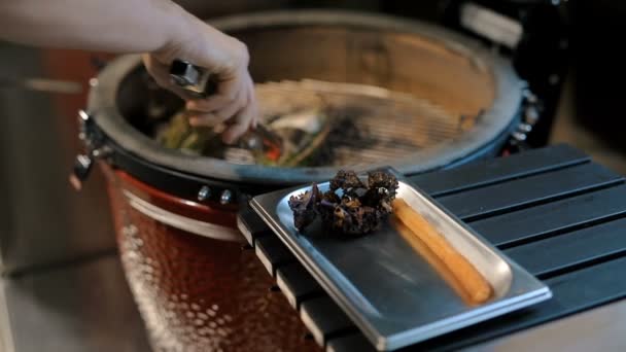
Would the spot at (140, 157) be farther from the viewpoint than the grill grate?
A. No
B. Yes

A.

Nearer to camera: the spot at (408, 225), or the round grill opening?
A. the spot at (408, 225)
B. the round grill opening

A.

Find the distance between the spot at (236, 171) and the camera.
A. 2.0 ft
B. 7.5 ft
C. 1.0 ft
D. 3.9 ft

D.

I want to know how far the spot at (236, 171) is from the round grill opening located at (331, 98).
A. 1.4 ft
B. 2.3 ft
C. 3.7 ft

A.

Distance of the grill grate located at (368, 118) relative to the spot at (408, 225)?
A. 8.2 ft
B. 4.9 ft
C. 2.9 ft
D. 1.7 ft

D.

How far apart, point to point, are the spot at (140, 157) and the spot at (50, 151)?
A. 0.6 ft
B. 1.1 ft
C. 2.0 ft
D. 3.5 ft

C.

